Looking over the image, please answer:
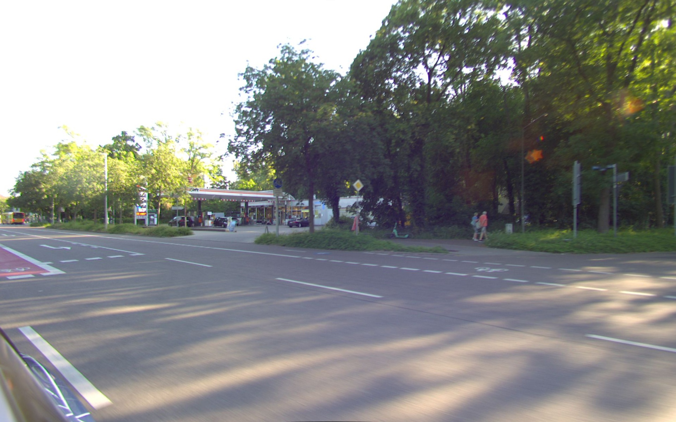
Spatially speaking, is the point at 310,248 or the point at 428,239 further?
the point at 428,239

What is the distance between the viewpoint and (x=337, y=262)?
36.5 feet

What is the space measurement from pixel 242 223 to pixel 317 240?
43.2 meters

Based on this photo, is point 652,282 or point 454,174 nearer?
point 652,282

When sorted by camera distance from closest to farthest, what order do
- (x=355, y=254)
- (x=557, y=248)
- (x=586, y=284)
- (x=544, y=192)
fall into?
(x=586, y=284) < (x=355, y=254) < (x=557, y=248) < (x=544, y=192)

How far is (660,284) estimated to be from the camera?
747cm

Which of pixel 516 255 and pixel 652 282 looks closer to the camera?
pixel 652 282

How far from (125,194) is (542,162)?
40.0m

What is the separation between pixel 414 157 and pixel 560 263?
12.8m

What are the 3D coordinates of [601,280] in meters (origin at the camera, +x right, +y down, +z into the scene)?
(6.07, 1.54, 7.93)

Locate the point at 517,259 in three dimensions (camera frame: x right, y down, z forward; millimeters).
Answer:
(6552, 1706, 12494)

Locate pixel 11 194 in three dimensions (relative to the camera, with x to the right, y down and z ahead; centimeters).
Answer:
(-6183, -281, 6753)

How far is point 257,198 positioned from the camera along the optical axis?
55.3 metres

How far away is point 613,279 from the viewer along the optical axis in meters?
8.09

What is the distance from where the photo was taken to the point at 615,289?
687 cm

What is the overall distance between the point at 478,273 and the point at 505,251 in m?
7.68

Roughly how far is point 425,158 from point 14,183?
263 ft

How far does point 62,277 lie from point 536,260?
14.1 metres

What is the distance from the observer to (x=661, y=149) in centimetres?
2303

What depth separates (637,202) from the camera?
2725cm

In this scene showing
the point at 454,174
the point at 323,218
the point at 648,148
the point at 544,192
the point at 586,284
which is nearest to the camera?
the point at 586,284

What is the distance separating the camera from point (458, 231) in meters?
22.3

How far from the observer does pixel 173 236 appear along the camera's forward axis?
2805cm
